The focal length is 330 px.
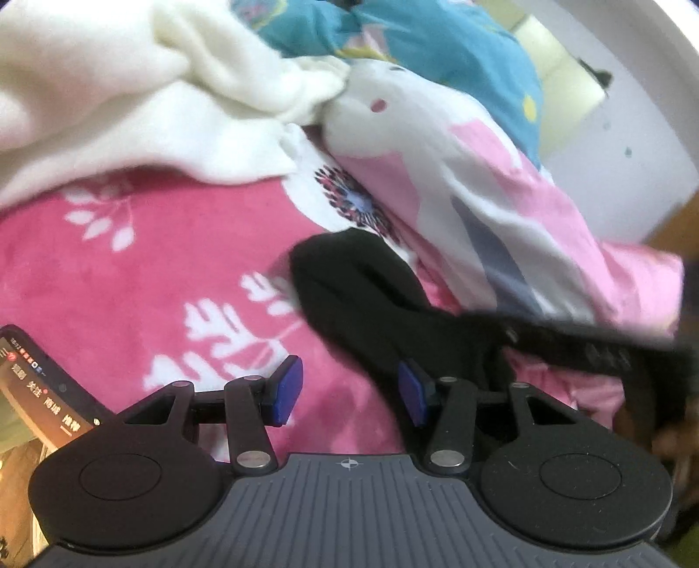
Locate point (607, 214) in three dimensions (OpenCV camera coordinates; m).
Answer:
(1.911, -0.553, 1.858)

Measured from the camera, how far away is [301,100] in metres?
0.331

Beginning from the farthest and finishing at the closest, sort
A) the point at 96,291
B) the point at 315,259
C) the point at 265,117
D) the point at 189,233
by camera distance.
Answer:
1. the point at 265,117
2. the point at 315,259
3. the point at 189,233
4. the point at 96,291

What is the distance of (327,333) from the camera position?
0.198 metres

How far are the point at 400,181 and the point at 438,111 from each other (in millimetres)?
99

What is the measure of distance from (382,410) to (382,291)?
10.6cm

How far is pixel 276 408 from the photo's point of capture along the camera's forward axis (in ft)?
0.322

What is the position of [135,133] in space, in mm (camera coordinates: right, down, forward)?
(-112, -80, 129)

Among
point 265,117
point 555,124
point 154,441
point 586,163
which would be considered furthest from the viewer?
point 586,163

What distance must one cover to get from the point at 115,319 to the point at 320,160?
13.49 inches

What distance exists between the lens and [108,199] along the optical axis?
5.31 inches

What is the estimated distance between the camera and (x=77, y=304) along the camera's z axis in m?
0.098

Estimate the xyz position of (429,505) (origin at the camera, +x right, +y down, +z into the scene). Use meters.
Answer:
(0.014, 0.040, 0.050)

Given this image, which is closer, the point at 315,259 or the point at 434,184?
the point at 315,259

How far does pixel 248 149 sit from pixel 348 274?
13.5cm

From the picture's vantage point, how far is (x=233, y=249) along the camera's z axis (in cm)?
19.2

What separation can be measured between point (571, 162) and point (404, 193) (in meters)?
2.247

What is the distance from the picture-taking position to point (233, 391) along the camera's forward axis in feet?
0.311

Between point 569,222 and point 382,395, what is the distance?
30.7 centimetres

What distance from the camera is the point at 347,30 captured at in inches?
15.55

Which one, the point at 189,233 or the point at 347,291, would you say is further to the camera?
the point at 347,291

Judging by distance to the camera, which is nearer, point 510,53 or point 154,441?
point 154,441

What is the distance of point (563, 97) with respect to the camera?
1445mm
